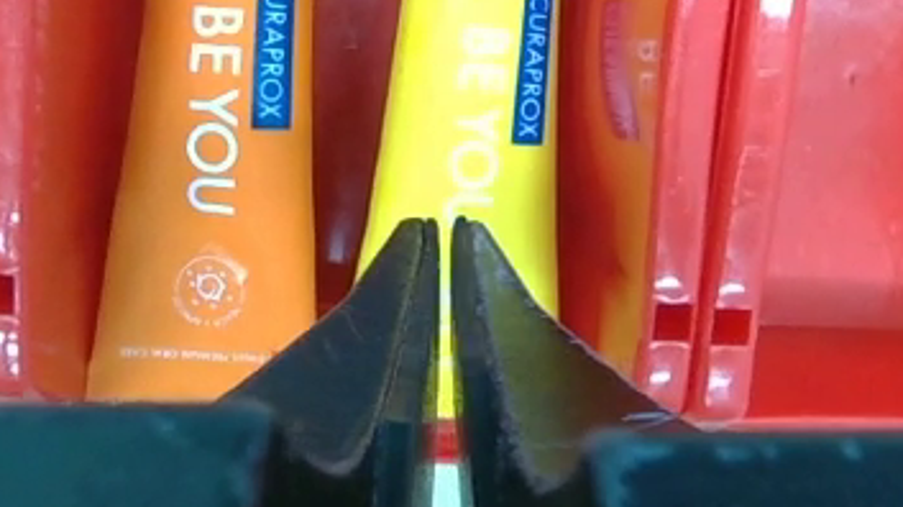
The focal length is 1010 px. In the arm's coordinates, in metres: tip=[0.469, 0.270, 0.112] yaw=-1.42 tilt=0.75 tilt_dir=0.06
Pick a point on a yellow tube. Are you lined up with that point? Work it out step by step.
Yellow tube: pixel (469, 131)
Where the gripper would land if lowered vertically: (425, 182)
Gap right in the image ≈ 0.008 m
Gap up in the image ≈ 0.009 m
Image right, in the arm's axes = (cos(yaw), sin(yaw)) = (cos(-1.42), sin(-1.42)) = (0.150, -0.989)
Image up, in the arm's axes = (-sin(yaw), cos(yaw)) = (0.989, 0.150)
Move = gap right · image right + gap up · image up = 0.008 · (0.150, -0.989) + 0.009 · (0.989, 0.150) = (0.010, -0.007) m
Goal = tip + move = (0.469, 0.270) + (0.010, -0.007) = (0.479, 0.263) m
Distance to move = √(0.010² + (-0.007)²) = 0.012 m
Lined up (within 0.02 m)? 0.012 < 0.02, so yes
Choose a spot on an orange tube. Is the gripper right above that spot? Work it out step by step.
Orange tube: pixel (208, 277)
Where the gripper would land if lowered vertically: (425, 182)
Gap right in the image ≈ -0.042 m
Gap up in the image ≈ -0.019 m
Image right, in the arm's axes = (cos(yaw), sin(yaw)) = (cos(-1.42), sin(-1.42)) = (0.150, -0.989)
Image up, in the arm's axes = (-sin(yaw), cos(yaw)) = (0.989, 0.150)
Move = gap right · image right + gap up · image up = -0.042 · (0.150, -0.989) + (-0.019) · (0.989, 0.150) = (-0.025, 0.039) m
Goal = tip + move = (0.469, 0.270) + (-0.025, 0.039) = (0.444, 0.309) m
Distance to move = √((-0.025)² + 0.039²) = 0.046 m
Lined up (within 0.02 m)? 0.046 ≥ 0.02, so no
